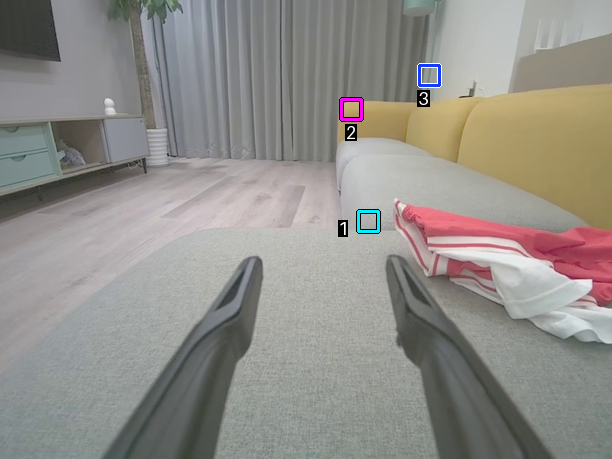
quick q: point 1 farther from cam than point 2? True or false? False.
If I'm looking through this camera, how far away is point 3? 3.28 meters.
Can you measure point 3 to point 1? 3.21 meters.
